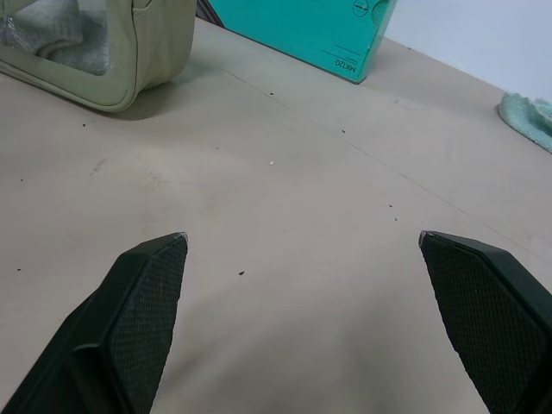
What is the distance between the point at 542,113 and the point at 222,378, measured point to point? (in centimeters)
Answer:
48.1
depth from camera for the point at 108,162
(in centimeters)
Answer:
21.4
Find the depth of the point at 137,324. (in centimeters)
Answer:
6.6
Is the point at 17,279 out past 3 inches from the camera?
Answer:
yes
